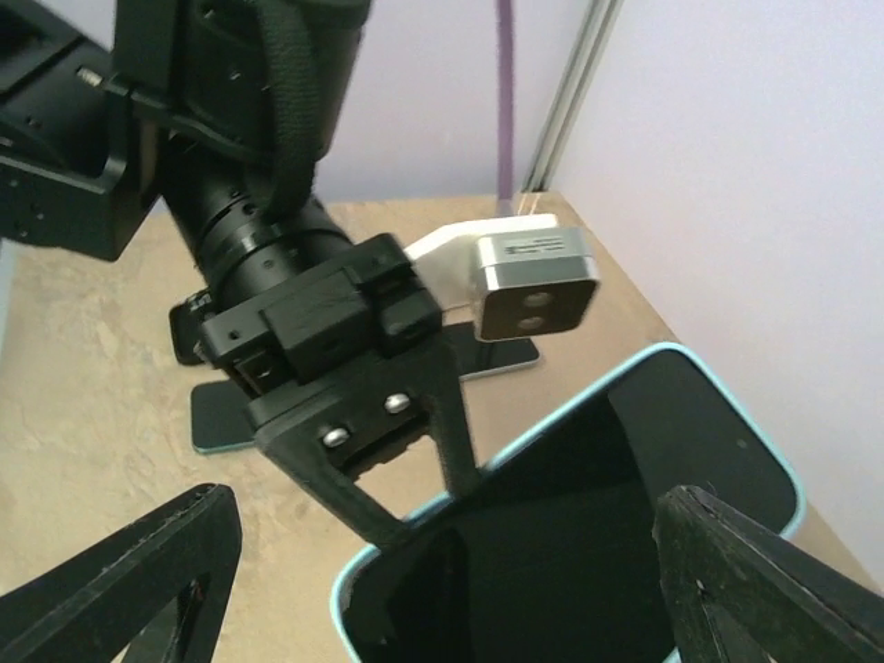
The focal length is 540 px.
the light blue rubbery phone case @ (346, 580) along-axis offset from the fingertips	0.036m
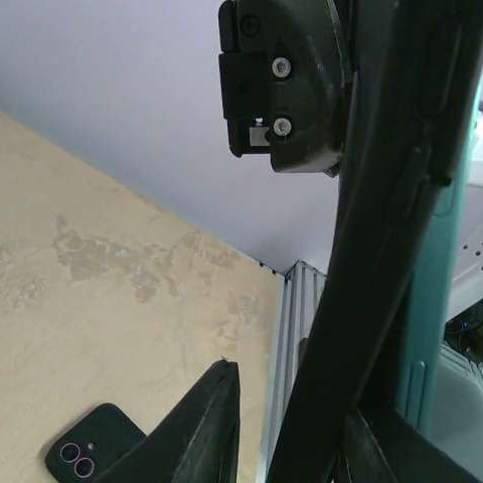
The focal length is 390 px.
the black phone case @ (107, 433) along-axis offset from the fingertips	0.177m
